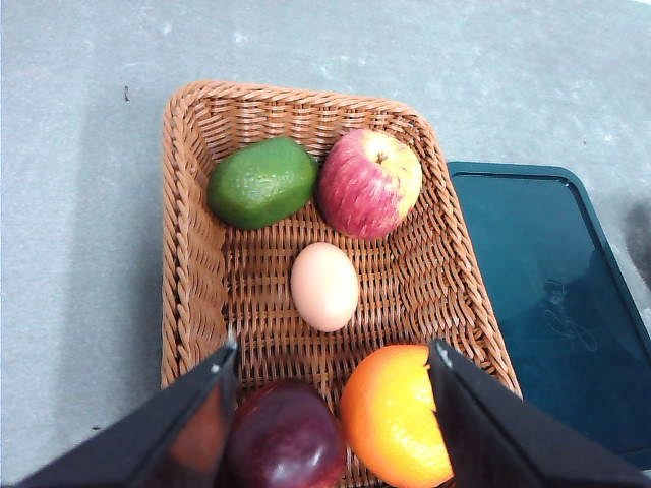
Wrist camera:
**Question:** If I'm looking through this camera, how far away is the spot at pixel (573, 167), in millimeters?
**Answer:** Approx. 491 mm.

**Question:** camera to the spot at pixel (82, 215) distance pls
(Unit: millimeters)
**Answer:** Approx. 316 mm.

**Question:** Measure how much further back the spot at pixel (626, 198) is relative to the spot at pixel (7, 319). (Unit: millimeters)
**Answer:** Approx. 219 mm.

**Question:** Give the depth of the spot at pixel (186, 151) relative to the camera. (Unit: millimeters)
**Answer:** Approx. 294 mm.

